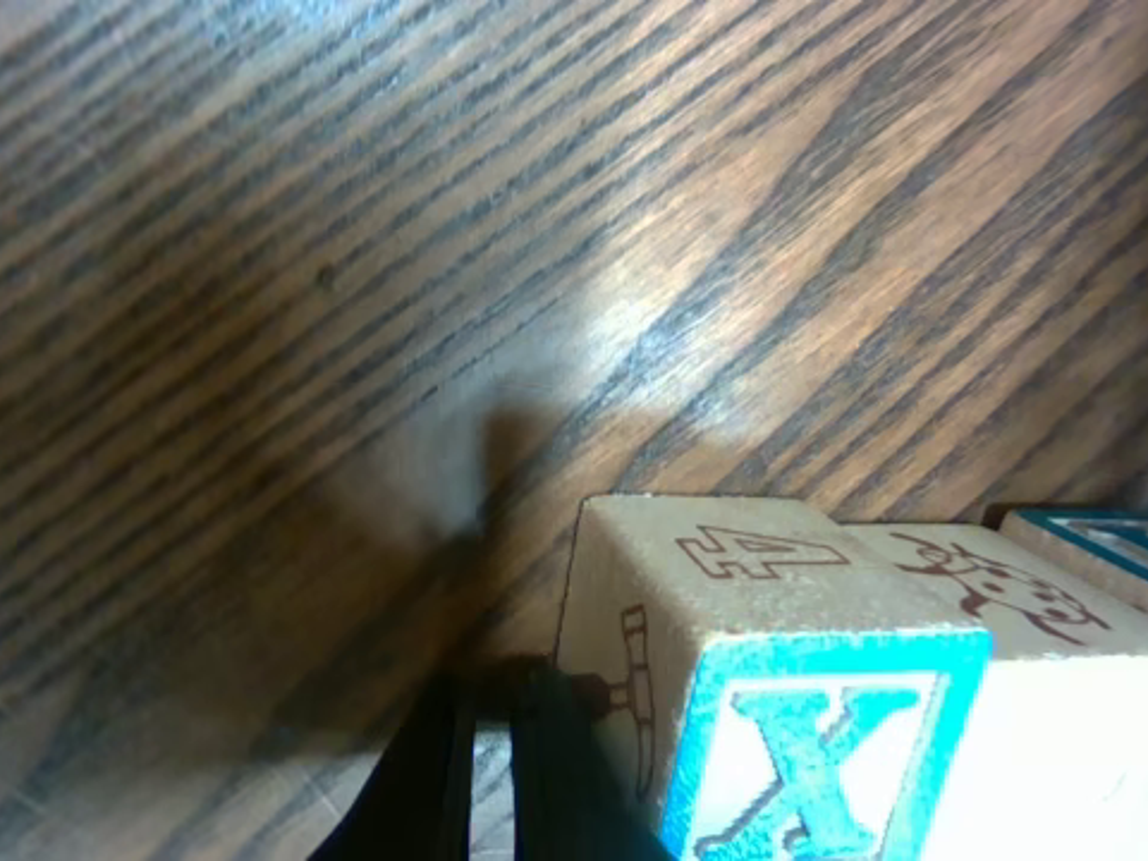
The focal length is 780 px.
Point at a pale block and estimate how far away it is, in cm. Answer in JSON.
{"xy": [780, 666], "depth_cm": 6.7}
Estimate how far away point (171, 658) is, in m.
0.086
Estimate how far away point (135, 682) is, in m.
0.086
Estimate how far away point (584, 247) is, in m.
0.082
